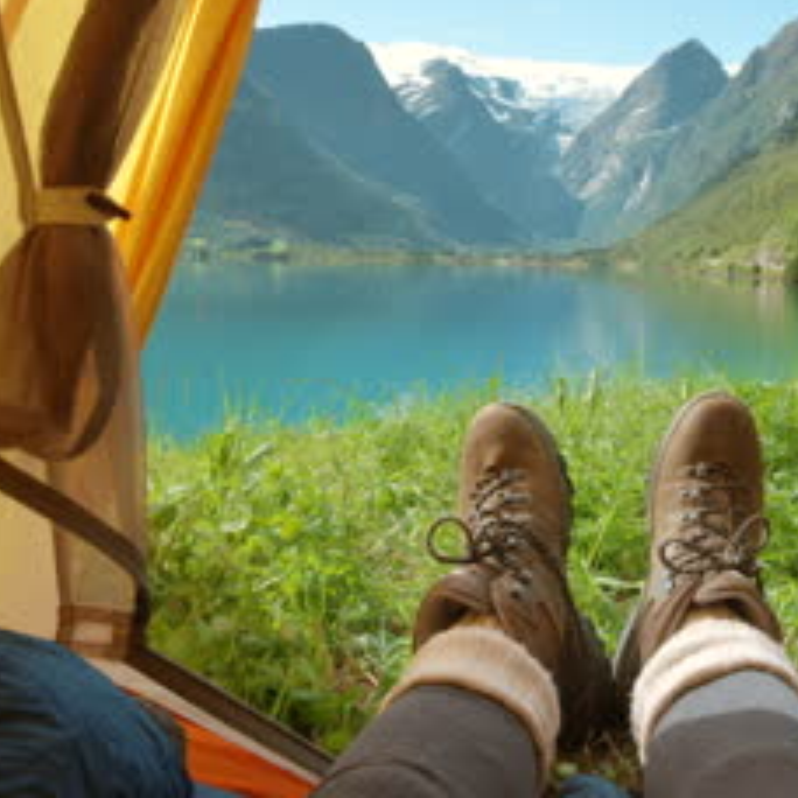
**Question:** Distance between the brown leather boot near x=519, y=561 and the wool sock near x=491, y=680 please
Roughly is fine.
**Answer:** 9 inches

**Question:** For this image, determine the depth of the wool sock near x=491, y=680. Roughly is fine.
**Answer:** 33 inches

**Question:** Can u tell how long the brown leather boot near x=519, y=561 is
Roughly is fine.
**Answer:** 13 inches

